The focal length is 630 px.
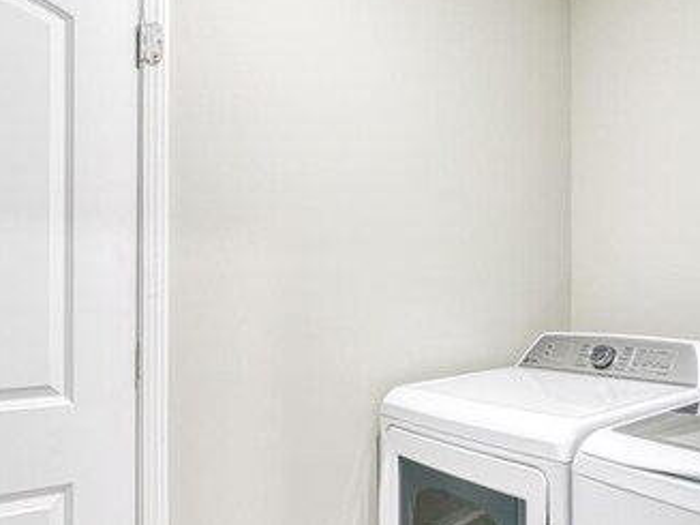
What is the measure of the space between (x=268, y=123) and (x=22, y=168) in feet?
2.01

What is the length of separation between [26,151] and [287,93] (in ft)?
2.22

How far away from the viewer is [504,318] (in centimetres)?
223

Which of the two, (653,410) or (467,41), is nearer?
(653,410)

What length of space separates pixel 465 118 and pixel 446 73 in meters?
0.16

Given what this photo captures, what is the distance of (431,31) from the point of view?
82.9 inches

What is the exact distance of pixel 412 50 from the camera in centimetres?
206

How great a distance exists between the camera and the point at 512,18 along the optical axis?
2.30 meters

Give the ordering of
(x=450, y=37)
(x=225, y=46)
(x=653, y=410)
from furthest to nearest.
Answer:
(x=450, y=37) → (x=225, y=46) → (x=653, y=410)

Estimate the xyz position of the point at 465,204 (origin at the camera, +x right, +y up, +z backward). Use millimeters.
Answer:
(403, 197, -2156)

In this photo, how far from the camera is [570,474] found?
128cm

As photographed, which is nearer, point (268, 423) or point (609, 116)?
point (268, 423)

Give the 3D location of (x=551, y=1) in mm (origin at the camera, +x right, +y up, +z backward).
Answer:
(784, 1006, -2432)

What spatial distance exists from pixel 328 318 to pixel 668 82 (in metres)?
1.42

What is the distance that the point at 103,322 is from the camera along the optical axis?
1.54 meters

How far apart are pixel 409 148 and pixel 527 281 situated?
0.69 metres

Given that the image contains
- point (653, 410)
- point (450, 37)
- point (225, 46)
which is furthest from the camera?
point (450, 37)

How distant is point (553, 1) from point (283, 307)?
1634 mm

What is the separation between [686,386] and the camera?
167 cm

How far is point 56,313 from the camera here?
1.50 metres

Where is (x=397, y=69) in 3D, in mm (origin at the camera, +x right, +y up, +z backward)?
(157, 608, -2029)

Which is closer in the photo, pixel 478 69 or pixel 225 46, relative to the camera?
pixel 225 46

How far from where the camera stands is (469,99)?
218 cm
